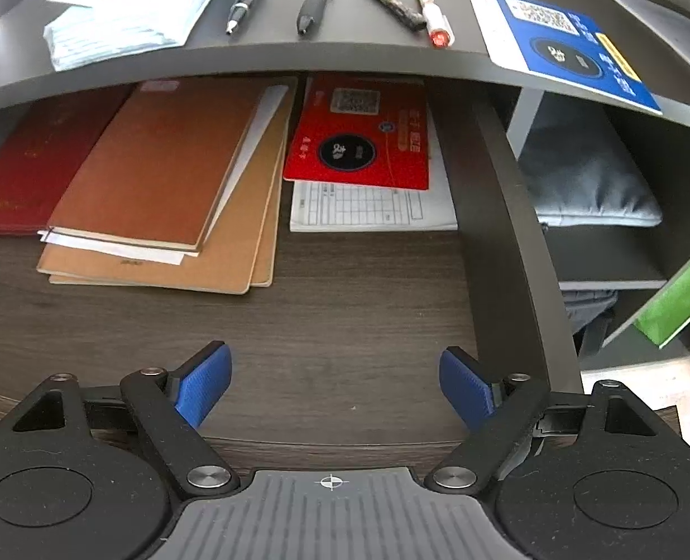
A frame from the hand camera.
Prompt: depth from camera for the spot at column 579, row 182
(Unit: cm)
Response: 45 cm

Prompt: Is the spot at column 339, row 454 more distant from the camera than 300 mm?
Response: no

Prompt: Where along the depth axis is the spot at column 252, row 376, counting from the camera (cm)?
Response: 25 cm

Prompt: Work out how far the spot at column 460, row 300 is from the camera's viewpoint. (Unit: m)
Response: 0.28 m

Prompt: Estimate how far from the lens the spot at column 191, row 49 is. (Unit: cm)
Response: 19 cm

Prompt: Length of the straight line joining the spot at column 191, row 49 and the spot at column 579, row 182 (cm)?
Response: 45 cm

